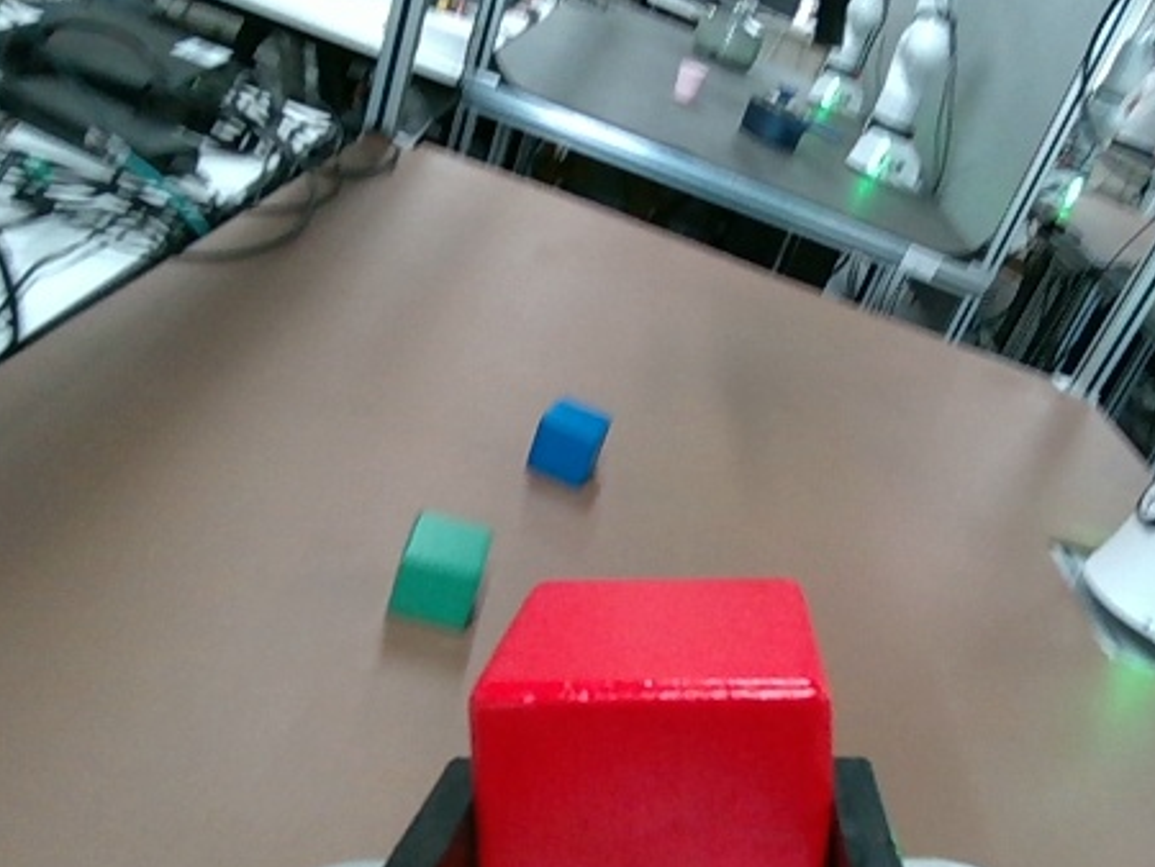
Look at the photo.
Query: Which is closest to the camera between the green cube and the red block @ (650, 716)? Answer in JSON.
Result: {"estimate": "red block"}
Query: At what distance from the camera does the blue block @ (571, 434) appear? (in m) Answer in JSON.
Result: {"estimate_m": 0.814}
Query: Quick one: is the green cube under 0.034 metres wide? Answer in JSON.
Result: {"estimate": false}
Query: Before I do anything, I need to know how wide the blue block @ (571, 434) is. (in m) Answer in JSON.
Result: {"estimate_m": 0.055}
